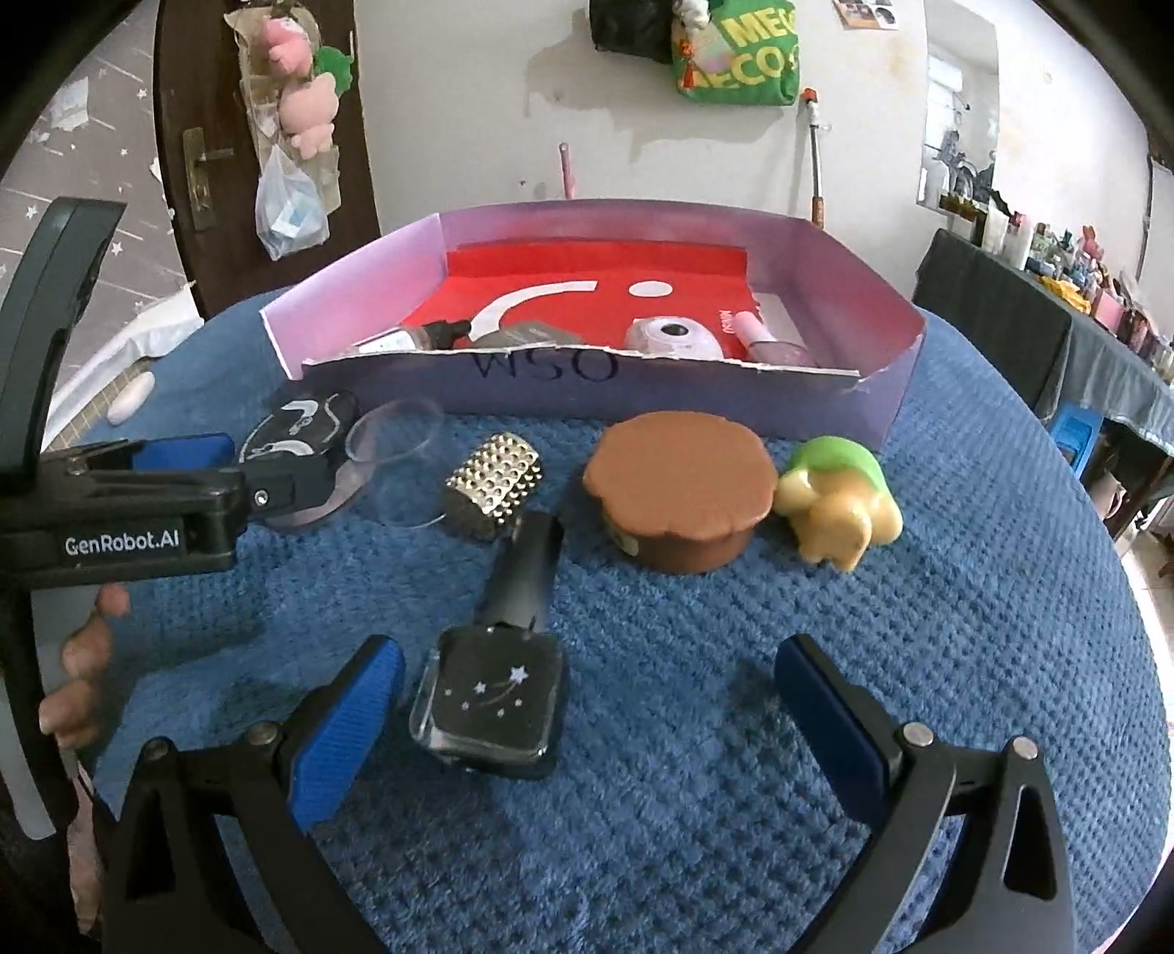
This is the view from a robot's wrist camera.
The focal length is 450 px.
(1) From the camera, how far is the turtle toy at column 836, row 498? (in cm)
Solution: 12.3cm
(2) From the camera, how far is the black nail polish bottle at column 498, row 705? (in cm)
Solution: 9.4cm
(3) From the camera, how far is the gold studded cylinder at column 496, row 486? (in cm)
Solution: 14.1cm
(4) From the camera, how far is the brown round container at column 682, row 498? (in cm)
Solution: 13.0cm
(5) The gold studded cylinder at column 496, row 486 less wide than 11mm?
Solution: no
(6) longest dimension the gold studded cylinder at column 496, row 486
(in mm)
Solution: 38mm
